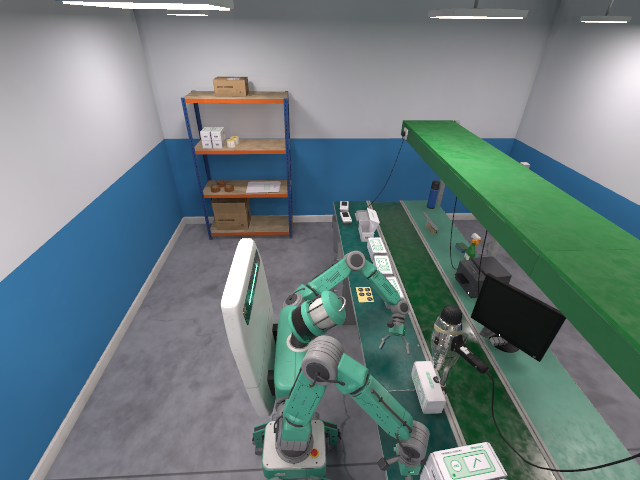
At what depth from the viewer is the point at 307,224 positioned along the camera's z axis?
433.1 centimetres

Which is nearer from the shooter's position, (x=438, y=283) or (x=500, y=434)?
(x=500, y=434)

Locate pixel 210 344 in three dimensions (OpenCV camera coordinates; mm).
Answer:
(-895, 854, 2707)

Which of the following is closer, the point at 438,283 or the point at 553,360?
the point at 553,360

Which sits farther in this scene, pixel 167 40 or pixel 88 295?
pixel 167 40

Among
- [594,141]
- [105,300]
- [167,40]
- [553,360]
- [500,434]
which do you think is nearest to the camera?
[500,434]

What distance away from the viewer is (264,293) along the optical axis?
128.4 centimetres

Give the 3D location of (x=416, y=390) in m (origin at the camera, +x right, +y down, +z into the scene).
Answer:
(0.459, 0.716, 1.576)

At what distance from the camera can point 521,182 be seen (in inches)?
69.10

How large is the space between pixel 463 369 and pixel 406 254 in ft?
3.274

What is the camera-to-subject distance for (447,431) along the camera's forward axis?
1.426 m

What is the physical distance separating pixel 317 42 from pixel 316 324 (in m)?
3.082

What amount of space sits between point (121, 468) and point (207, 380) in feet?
2.201

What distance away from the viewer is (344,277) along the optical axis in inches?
63.79

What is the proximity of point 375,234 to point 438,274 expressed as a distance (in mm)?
633

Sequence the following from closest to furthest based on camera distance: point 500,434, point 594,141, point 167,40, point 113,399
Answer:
1. point 500,434
2. point 113,399
3. point 594,141
4. point 167,40

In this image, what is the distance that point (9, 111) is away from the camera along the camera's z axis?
1734 millimetres

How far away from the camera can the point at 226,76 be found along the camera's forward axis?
3.395m

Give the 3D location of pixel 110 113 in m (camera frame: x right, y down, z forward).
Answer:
(-1.681, -1.015, 2.657)

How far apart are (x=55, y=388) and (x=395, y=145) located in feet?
12.189

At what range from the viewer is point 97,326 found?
8.011 feet

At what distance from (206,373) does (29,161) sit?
5.755ft

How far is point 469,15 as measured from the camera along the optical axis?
1.466m
